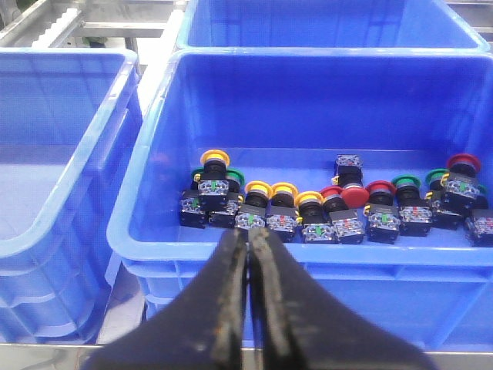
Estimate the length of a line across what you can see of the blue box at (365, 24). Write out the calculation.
Actual size ≈ 42.7 cm
Edge pixels: (183, 23), (468, 25)
Size in pixels = √((468 - 183)² + (25 - 23)²) = 285 px
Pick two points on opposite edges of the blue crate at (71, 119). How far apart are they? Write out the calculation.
Actual size ≈ 35.3 cm
Edge pixels: (70, 50), (70, 342)
Size in pixels = 342 - 50 = 292 px
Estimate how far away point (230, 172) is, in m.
0.511
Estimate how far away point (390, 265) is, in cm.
26.5
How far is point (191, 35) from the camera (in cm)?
57.2
